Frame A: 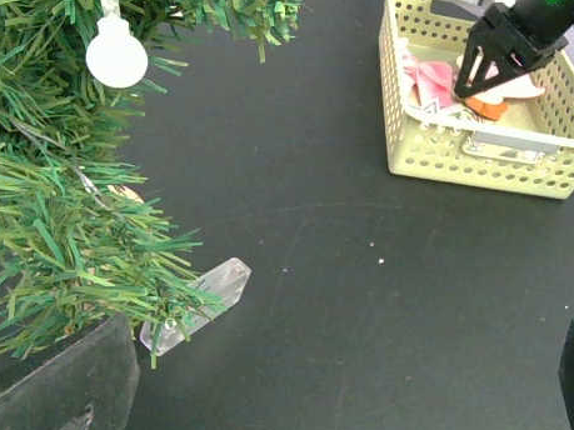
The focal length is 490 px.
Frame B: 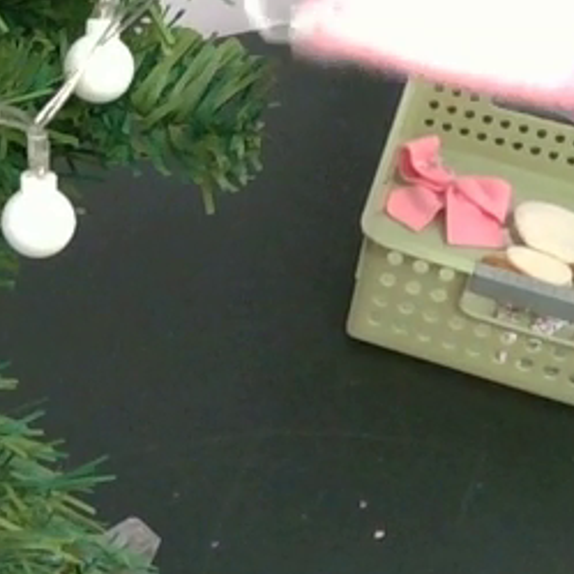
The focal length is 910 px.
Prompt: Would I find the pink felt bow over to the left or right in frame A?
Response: right

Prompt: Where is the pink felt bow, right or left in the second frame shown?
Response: right

